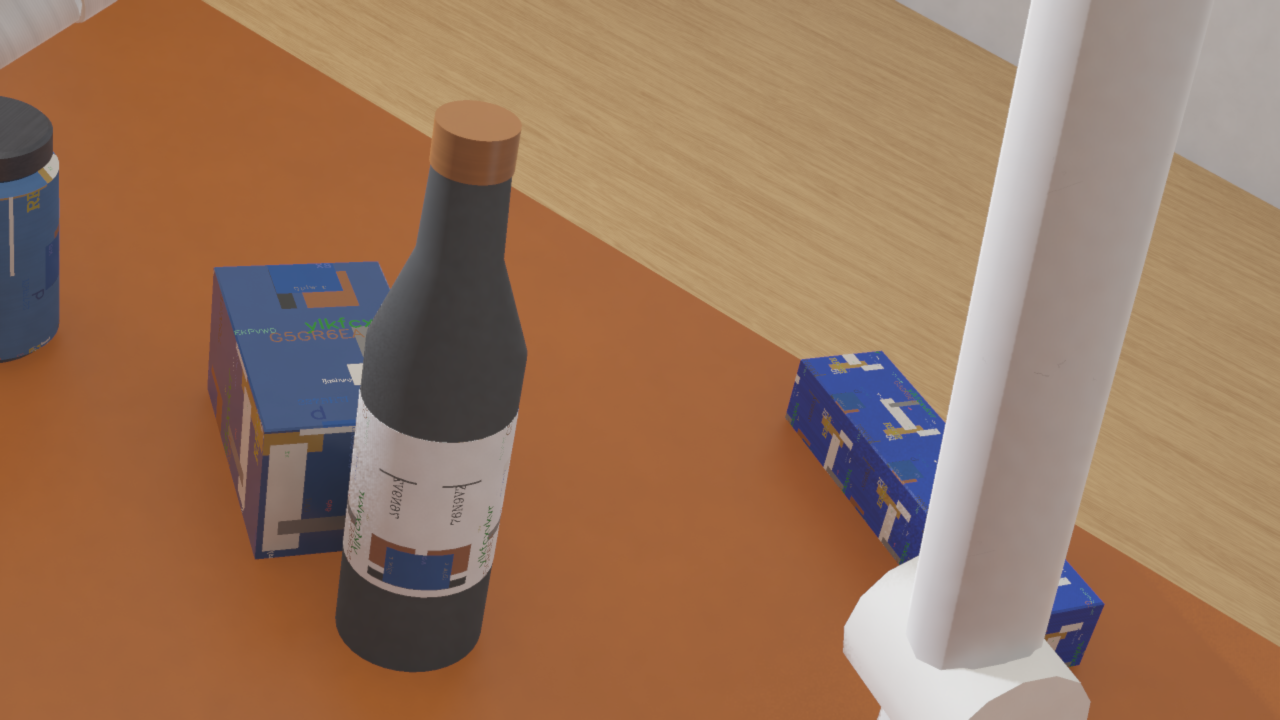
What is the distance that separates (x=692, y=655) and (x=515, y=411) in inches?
5.87

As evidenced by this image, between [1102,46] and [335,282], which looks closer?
[1102,46]

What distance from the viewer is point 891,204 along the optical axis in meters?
2.869

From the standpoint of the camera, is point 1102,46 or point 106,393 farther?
point 106,393

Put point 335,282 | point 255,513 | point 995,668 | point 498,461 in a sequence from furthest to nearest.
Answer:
point 335,282 → point 255,513 → point 498,461 → point 995,668

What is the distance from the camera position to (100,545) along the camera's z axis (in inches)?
29.71

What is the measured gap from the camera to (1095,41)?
0.451 m

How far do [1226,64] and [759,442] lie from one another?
246.5 cm

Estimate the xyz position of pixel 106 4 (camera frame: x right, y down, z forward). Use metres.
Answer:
(-0.111, -0.074, 0.378)

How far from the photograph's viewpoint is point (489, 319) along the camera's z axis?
649mm

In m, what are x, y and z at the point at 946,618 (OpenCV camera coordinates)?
(0.097, 0.081, 0.573)

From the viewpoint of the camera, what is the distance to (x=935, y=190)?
2.937m

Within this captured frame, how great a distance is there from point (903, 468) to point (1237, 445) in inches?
69.31

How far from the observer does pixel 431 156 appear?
0.626 m

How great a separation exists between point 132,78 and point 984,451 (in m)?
0.726

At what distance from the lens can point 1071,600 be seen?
77.7 cm

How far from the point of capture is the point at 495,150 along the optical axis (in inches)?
24.22
